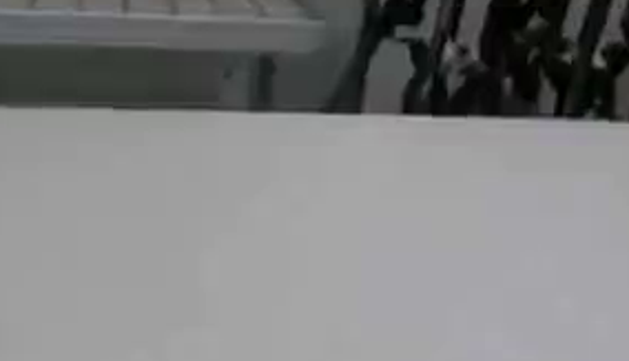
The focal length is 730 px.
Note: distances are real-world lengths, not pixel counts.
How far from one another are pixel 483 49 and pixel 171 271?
0.831 metres

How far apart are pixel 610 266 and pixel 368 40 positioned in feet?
1.746

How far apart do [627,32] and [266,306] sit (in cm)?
127.7

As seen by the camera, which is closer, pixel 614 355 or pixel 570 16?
pixel 614 355

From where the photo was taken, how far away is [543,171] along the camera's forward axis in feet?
1.524

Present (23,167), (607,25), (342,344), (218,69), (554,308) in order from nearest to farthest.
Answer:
(342,344) → (554,308) → (23,167) → (218,69) → (607,25)

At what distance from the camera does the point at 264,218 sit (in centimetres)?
36.3

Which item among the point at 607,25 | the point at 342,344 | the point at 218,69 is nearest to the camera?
the point at 342,344

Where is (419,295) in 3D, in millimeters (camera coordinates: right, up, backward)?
(44, -50, -321)

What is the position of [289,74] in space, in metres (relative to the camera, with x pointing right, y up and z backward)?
(-0.042, 0.155, -1.104)

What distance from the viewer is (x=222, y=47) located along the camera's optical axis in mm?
894

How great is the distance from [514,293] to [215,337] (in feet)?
0.460

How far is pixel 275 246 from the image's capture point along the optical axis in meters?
0.341

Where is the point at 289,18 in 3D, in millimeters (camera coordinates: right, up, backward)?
(-35, 198, -928)

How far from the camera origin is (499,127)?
1.727ft

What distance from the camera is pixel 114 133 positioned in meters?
0.425

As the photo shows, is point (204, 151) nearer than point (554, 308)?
No

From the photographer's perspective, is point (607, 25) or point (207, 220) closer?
point (207, 220)

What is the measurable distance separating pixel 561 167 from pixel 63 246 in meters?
0.310

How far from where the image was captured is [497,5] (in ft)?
3.356

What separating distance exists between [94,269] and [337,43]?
2.135ft

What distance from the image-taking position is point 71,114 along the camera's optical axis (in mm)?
442

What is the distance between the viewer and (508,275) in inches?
13.70
